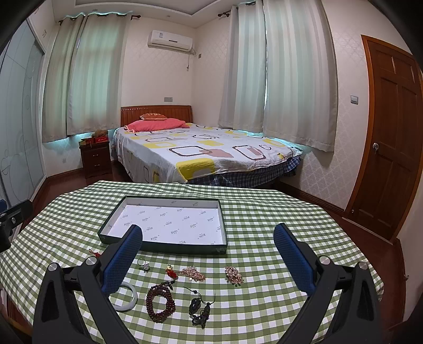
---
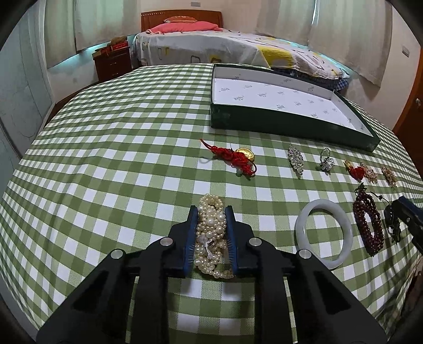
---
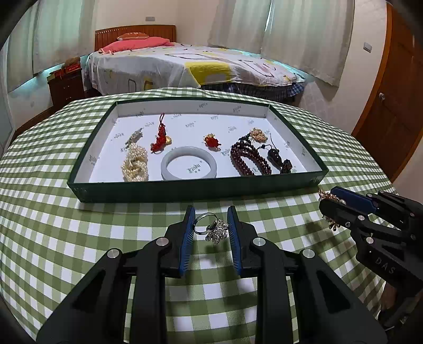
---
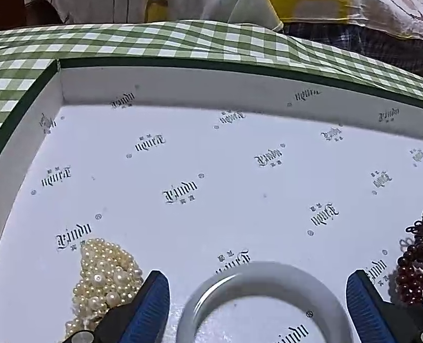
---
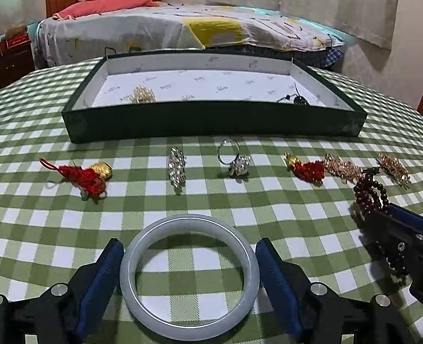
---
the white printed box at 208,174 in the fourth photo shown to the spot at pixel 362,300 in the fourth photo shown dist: 11 centimetres
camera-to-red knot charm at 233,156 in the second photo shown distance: 16 centimetres
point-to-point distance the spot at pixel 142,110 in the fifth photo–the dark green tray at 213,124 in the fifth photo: 6 centimetres
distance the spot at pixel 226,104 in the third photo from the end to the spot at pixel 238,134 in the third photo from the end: 8 centimetres
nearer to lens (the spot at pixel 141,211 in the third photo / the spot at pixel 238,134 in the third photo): The spot at pixel 141,211 in the third photo
